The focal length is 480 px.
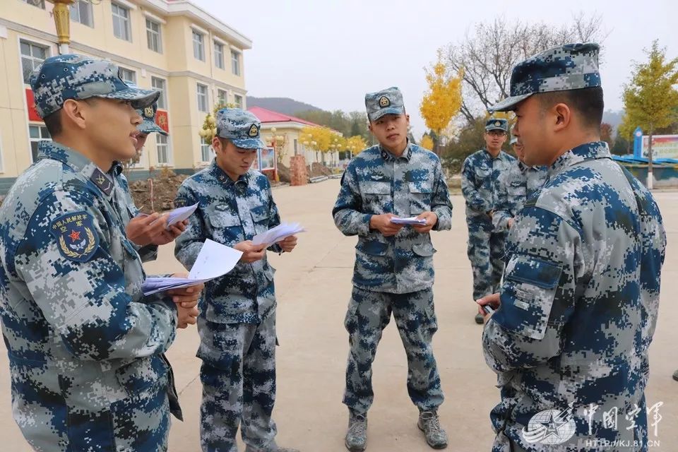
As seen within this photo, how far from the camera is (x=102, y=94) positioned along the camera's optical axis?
4.69 feet

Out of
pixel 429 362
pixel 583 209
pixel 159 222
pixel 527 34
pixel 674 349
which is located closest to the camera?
pixel 583 209

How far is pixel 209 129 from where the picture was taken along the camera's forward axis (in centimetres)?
1612

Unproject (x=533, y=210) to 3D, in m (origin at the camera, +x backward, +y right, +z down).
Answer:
(-1.34, 0.54, -0.04)

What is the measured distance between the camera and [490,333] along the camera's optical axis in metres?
1.46

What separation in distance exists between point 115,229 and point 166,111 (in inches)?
967

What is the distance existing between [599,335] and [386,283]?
1468mm

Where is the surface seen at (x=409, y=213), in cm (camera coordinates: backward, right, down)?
(-283, 41, -7)

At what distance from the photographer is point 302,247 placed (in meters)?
8.55

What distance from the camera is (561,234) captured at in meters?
1.28

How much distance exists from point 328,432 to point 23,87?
16.2m

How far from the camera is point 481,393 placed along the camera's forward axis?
10.7ft

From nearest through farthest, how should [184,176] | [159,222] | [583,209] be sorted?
[583,209] → [159,222] → [184,176]

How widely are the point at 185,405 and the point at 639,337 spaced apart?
8.97 feet

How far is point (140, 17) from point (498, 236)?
2218cm

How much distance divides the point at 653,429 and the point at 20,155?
17080 millimetres

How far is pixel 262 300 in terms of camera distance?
2.49 m

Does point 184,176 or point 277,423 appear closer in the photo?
point 277,423

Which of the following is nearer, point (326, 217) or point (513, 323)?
point (513, 323)

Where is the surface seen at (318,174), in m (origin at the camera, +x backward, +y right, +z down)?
(-36.00, -1.56, -3.88)

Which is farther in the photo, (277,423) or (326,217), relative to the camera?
(326,217)

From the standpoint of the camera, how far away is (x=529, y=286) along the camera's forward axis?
1.31 m

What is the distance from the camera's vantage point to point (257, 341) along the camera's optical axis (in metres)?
2.58
